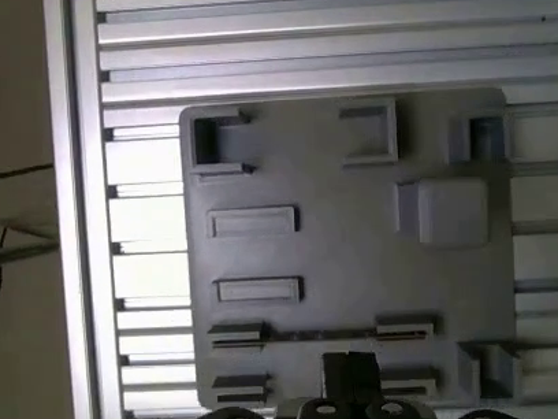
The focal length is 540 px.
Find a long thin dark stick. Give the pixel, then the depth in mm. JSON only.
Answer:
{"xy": [319, 333], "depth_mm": 359}

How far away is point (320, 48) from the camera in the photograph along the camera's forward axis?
0.363m

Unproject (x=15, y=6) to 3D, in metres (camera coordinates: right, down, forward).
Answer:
(-0.568, -0.438, 1.202)

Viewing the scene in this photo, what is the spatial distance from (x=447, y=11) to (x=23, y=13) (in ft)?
3.653

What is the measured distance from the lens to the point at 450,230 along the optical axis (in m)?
0.218

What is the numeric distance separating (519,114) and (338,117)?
120 millimetres

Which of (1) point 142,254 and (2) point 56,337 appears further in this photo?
(2) point 56,337

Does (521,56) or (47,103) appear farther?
(47,103)

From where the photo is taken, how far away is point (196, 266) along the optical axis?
36.5 centimetres

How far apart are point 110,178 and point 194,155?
8.3 cm

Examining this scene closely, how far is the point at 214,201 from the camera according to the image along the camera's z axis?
36.3cm

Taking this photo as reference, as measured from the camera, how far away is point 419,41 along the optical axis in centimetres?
35.6

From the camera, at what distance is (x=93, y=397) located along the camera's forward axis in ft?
1.261

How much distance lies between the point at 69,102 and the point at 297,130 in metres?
0.160

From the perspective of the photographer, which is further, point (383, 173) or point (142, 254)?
point (142, 254)

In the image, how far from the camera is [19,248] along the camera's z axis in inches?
27.09

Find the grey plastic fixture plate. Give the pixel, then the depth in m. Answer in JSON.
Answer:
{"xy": [346, 207], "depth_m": 0.356}

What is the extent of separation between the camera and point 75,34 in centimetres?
38.2

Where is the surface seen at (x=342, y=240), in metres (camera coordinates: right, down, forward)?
(0.042, 0.021, 0.357)
